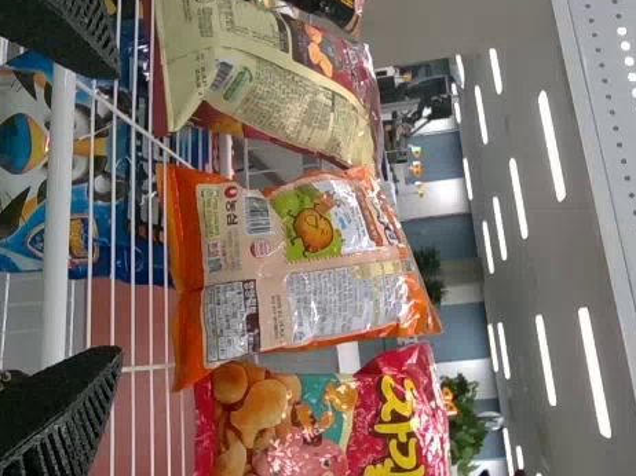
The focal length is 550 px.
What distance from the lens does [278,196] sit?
433mm

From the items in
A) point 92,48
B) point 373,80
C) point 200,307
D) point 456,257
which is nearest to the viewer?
point 92,48

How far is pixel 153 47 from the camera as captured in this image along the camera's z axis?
1.395 feet

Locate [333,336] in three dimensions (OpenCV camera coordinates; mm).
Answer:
(13, 77, 432)

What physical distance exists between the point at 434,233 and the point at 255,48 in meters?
7.36

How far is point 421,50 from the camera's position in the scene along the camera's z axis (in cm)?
233.9

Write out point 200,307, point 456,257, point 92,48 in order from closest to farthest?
point 92,48, point 200,307, point 456,257

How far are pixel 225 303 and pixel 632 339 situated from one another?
0.33 meters

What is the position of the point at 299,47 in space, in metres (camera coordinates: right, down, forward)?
(-0.016, -0.166, 0.463)

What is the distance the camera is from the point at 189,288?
1.335 feet

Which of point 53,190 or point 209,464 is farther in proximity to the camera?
point 209,464

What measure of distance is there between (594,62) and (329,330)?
1.136 ft

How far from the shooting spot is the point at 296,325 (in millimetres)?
411

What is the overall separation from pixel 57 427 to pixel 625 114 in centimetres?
50.7

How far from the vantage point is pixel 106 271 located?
48.7cm

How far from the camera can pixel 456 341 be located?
24.298 feet

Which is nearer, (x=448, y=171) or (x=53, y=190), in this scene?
(x=53, y=190)

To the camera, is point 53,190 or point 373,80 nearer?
point 53,190

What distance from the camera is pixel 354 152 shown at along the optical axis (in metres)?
0.52

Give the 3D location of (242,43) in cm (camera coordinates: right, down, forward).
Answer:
(-5.9, -15.4, 42.1)

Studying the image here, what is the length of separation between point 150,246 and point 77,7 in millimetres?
361

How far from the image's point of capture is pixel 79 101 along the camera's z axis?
0.50 meters

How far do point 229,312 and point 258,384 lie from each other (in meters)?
0.07
